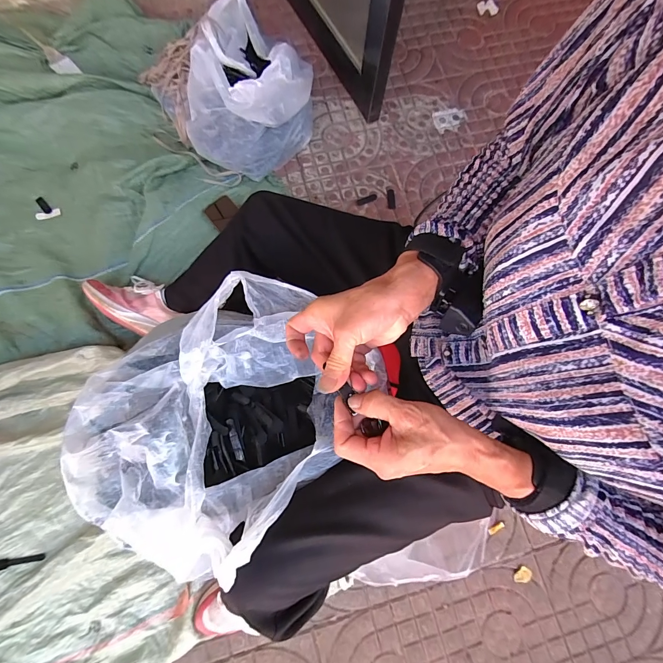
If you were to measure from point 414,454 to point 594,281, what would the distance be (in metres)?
0.166

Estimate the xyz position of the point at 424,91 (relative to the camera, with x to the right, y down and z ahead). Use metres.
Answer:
(0.291, -0.751, 1.065)

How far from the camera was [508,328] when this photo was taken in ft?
0.806

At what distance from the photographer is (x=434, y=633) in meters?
0.701

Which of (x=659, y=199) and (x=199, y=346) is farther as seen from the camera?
(x=199, y=346)

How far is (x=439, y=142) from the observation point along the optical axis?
3.291ft

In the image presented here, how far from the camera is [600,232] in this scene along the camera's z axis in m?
0.187

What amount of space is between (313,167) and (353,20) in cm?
53.7

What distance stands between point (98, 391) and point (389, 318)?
1.122ft

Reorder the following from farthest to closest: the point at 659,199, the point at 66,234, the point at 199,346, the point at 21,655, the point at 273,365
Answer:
the point at 66,234 → the point at 21,655 → the point at 273,365 → the point at 199,346 → the point at 659,199

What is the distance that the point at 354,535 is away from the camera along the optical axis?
0.345 meters

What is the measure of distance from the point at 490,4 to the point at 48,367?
176.7 cm

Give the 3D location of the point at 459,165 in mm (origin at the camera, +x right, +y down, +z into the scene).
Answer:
(375, -489, 1004)

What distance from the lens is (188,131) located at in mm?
826

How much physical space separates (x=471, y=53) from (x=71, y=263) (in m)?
1.381

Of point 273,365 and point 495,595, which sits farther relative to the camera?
point 495,595

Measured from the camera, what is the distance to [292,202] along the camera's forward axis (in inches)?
22.72

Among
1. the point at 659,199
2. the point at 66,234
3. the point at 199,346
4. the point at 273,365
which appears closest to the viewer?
the point at 659,199

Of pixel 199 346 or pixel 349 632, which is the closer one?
pixel 199 346

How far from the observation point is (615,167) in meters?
0.173

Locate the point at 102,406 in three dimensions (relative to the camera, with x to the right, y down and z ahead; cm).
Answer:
(-26.5, 8.7, 38.8)

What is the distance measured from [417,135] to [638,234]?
98.3cm

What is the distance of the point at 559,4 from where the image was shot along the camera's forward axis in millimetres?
1230
